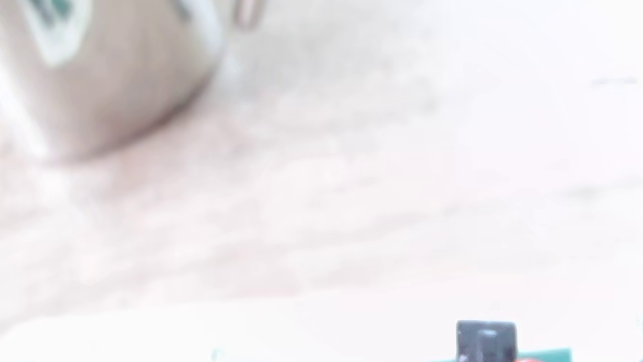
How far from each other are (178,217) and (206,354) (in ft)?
0.191

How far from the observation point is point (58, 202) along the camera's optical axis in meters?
0.303

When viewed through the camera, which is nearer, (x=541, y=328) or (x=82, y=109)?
(x=541, y=328)

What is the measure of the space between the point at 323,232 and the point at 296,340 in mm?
39

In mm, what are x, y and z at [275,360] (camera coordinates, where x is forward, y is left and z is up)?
(231, 13, -48)

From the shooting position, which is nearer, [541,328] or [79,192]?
[541,328]

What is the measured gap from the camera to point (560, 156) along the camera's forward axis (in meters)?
0.259

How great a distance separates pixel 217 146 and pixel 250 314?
0.078m

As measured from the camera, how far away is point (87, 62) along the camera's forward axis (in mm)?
290

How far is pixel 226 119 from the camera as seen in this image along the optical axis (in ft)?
1.019

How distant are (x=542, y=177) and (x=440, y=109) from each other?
47 mm

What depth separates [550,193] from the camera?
0.249 meters

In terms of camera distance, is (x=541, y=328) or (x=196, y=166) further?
(x=196, y=166)

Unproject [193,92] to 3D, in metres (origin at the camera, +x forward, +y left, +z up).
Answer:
(0.323, 0.048, 0.033)

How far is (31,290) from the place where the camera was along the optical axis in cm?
27.6

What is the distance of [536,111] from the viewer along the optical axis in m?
0.275

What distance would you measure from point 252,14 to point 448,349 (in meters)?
0.150

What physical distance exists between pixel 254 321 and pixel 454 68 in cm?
11.6

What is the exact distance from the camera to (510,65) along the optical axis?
293 mm

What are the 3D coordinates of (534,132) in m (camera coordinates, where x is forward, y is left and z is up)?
(0.268, -0.066, 0.015)

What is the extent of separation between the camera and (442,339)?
8.75 inches
